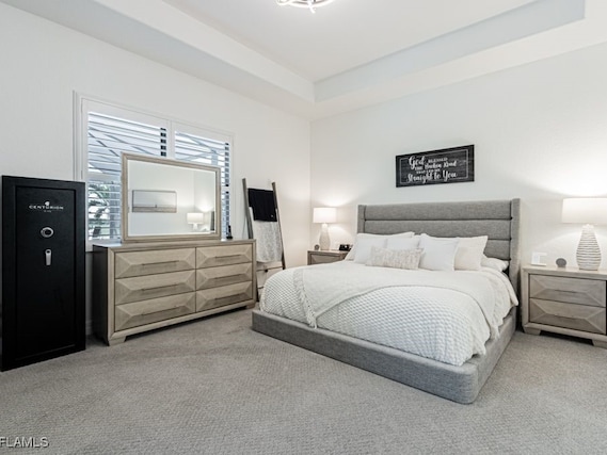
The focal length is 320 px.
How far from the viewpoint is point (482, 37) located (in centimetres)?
318

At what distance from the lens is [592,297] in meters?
2.74

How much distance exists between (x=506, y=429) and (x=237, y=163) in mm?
3927

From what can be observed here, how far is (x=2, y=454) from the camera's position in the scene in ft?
5.27

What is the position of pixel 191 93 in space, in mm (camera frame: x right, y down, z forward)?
(-1339, -1613, 3950)

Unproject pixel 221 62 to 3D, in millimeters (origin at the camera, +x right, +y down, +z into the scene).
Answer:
(-885, -1792, 3553)

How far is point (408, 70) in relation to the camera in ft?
12.2

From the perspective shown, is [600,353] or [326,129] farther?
[326,129]

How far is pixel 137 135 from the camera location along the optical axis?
3503 millimetres

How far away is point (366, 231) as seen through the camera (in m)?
4.60

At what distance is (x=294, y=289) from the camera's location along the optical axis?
293 centimetres

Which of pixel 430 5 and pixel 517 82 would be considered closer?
pixel 430 5

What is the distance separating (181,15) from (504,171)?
3.77 m

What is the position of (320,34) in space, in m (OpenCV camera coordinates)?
(0.19, -2.05, 3.44)

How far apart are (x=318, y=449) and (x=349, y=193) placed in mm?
3867

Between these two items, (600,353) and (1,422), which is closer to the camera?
(1,422)

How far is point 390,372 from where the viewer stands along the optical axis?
221 centimetres

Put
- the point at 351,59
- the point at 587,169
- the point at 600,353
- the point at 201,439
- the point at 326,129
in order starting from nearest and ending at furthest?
the point at 201,439
the point at 600,353
the point at 587,169
the point at 351,59
the point at 326,129

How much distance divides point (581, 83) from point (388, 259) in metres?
2.63

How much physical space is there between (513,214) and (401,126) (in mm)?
1872

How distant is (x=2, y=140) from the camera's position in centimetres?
274

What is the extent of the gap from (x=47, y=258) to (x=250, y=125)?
290 cm

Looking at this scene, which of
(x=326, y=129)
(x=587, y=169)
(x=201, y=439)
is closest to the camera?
(x=201, y=439)
